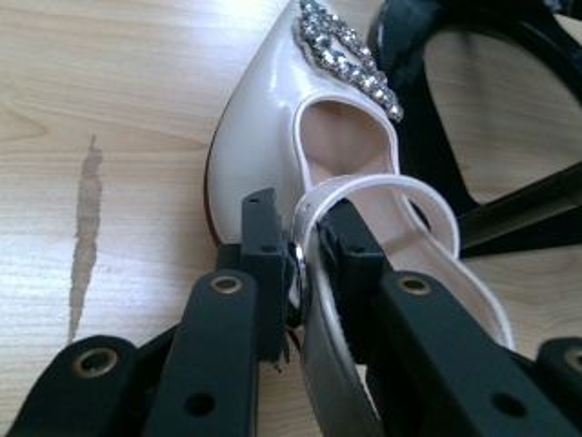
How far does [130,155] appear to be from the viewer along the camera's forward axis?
17.3cm

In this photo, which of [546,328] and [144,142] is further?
[546,328]

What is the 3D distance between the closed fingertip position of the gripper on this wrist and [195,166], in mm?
91

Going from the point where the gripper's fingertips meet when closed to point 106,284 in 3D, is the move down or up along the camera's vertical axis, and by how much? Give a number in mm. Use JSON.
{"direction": "down", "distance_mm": 20}

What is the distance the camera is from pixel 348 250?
0.08 m

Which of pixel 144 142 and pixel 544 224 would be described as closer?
pixel 144 142

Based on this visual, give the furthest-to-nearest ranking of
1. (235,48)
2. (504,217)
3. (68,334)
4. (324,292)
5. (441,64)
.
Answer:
(441,64)
(235,48)
(504,217)
(68,334)
(324,292)

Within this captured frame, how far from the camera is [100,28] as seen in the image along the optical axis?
0.19 m

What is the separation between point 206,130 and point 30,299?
0.11m

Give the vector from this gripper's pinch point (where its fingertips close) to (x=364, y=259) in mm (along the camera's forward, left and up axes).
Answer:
(-32, -15, -2)

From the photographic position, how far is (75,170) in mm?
161

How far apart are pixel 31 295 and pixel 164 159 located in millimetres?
80

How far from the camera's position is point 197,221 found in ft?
0.58

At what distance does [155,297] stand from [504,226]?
161 mm

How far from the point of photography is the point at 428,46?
303 mm

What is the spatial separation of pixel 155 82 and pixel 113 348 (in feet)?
0.54

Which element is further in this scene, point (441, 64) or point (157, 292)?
point (441, 64)

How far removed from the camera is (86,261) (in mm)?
150

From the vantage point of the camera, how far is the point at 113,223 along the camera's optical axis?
0.16m

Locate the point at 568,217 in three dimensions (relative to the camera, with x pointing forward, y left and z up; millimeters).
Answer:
(277, -182, 1)

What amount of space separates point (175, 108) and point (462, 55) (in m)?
0.24

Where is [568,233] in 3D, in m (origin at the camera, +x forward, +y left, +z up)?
(0.271, -0.178, -0.010)

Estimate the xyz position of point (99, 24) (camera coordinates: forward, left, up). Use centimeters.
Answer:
(19.1, 9.8, 9.9)

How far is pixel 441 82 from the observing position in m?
0.29

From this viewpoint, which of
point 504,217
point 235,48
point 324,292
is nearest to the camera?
point 324,292

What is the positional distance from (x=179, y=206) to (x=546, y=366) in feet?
0.48

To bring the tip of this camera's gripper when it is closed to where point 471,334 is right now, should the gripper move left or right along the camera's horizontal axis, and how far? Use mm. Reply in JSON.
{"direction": "right", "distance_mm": 28}
